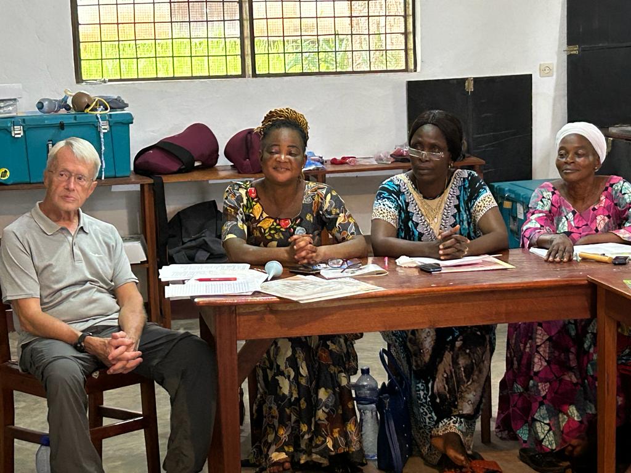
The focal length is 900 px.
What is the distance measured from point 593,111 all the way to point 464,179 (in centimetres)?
304

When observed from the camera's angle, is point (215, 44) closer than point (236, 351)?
No

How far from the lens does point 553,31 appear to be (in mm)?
6508

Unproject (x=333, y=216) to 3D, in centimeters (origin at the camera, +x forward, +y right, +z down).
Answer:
(364, 7, -8)

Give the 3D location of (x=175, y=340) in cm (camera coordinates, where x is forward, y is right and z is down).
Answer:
(316, -49, 37)

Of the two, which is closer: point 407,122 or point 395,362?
point 395,362

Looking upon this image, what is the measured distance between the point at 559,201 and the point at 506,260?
1.70ft

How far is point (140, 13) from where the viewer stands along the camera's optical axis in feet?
20.2

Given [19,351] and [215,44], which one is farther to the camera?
[215,44]

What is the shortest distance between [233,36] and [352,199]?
1424 mm

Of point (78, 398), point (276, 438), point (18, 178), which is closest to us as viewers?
point (78, 398)

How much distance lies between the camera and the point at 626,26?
6.13m

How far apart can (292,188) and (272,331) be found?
2.86 feet

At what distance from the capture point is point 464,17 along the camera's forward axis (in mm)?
6410

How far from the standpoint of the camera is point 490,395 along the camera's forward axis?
3.78 metres

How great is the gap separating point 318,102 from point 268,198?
9.14 ft

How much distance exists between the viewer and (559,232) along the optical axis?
3.70 metres

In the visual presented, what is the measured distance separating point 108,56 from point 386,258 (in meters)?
3.41

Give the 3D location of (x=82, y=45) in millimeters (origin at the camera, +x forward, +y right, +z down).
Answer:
(6062, -1576, -1288)

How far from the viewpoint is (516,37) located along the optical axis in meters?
6.48

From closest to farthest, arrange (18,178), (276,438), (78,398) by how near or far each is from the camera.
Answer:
(78,398) → (276,438) → (18,178)

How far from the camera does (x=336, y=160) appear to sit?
612cm

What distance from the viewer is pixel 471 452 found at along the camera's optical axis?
347 centimetres
